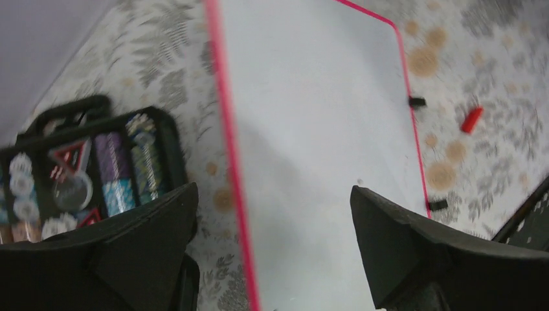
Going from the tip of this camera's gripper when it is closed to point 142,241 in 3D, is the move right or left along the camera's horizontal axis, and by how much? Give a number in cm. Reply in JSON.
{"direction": "left", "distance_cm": 4.2}

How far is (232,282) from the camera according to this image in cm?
43.4

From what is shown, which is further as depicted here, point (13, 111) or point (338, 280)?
point (13, 111)

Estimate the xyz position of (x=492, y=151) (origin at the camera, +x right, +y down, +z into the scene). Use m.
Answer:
(0.314, -0.009, 0.399)

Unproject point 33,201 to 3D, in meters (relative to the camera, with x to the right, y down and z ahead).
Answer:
(-0.370, 0.065, 0.421)

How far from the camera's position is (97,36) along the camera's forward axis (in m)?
0.48

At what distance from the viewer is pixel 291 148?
0.750 ft

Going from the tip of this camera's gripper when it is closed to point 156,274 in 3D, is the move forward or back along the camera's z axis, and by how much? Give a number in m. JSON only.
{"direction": "back", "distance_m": 0.045}

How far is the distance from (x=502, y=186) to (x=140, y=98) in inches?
22.69

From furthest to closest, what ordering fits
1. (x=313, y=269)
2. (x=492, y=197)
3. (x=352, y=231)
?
(x=492, y=197) → (x=352, y=231) → (x=313, y=269)

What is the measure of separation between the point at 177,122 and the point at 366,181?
315mm

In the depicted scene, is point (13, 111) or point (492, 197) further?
point (13, 111)

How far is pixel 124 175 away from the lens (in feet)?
1.31

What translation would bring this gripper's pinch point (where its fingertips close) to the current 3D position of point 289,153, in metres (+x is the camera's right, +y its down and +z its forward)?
(0.013, -0.022, 0.077)

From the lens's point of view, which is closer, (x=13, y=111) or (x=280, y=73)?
(x=280, y=73)

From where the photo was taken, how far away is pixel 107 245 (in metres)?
0.07

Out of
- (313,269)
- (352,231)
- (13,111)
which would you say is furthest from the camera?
(13,111)

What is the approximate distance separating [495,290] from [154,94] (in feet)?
1.62

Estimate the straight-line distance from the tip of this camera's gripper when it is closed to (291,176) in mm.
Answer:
77

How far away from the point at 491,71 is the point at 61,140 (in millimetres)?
653

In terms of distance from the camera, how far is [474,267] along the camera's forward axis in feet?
0.19

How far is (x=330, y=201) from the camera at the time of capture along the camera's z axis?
0.25 meters

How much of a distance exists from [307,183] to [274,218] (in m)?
0.04

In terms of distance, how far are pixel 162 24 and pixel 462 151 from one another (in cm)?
51.6

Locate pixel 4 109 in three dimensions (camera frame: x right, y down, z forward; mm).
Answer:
(-445, -80, 451)

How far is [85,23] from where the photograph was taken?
18.51 inches

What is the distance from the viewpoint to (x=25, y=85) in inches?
17.90
